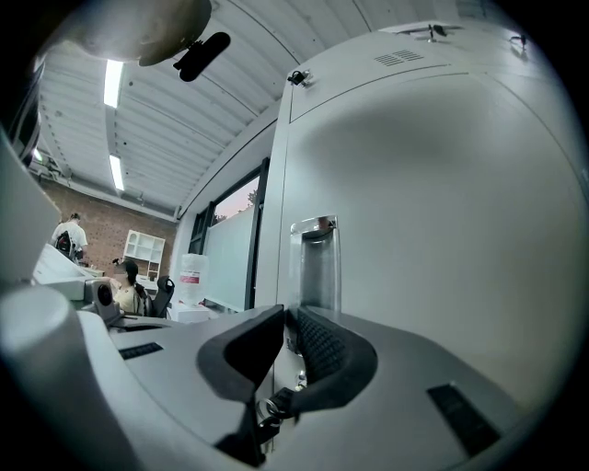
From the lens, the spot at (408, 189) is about eight centimetres away.
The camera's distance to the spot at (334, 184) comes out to eleven centimetres.
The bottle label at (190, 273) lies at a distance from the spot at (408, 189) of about one hundred forty centimetres.
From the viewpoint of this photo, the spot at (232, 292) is one hundred forty-five centimetres away.
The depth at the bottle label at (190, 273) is one hundred three centimetres.
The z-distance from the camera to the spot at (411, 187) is eight centimetres.
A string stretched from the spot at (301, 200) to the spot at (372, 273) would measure nine centimetres.
